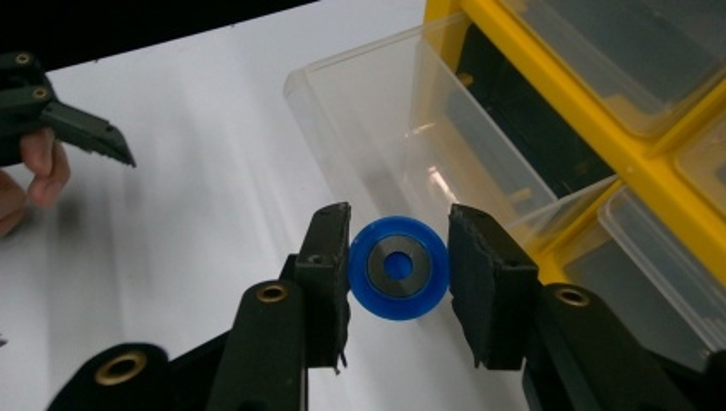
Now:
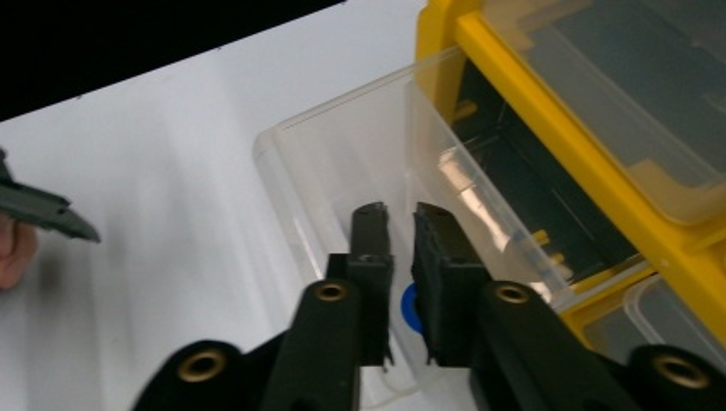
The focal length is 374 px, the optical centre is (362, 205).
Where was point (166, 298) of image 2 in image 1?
[182, 240]
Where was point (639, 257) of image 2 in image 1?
[610, 173]
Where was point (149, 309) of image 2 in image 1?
[165, 248]
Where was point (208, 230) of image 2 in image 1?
[222, 182]
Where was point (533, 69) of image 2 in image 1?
[528, 25]
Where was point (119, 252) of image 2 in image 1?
[135, 198]
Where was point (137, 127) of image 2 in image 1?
[154, 90]
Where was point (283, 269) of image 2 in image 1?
[293, 217]
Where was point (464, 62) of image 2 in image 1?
[467, 29]
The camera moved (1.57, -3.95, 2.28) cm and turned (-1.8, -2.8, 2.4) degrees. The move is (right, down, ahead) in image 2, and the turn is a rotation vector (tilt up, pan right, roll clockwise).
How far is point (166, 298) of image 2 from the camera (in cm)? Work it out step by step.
Same point in image 1: (182, 240)
Lens distortion: small
Corrected for the turn = (182, 240) rotated by (1.8, 2.8, -2.4) degrees = (206, 234)
Disparity in y = 234 - 298 = -64 px
Pixels from centre = 234 - 205 = 29 px
Depth = (focal length * move down - pixels from centre * move ahead) / disparity = (374 * (-3.95) - 29 * 2.28) / (-64) = (-1477.3 - 66.12) / (-64) = -1543.42 / (-64) = 24.1 cm
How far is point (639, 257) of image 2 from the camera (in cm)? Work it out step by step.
Same point in image 1: (610, 173)
Lens distortion: small
Corrected for the turn = (610, 173) rotated by (1.8, 2.8, -2.4) degrees = (636, 149)
Disparity in y = 149 - 257 = -108 px
Pixels from centre = 149 - 205 = -56 px
Depth = (focal length * move down - pixels from centre * move ahead) / disparity = (374 * (-3.95) - (-56) * 2.28) / (-108) = (-1477.3 - (-127.68)) / (-108) = -1349.62 / (-108) = 12.5 cm
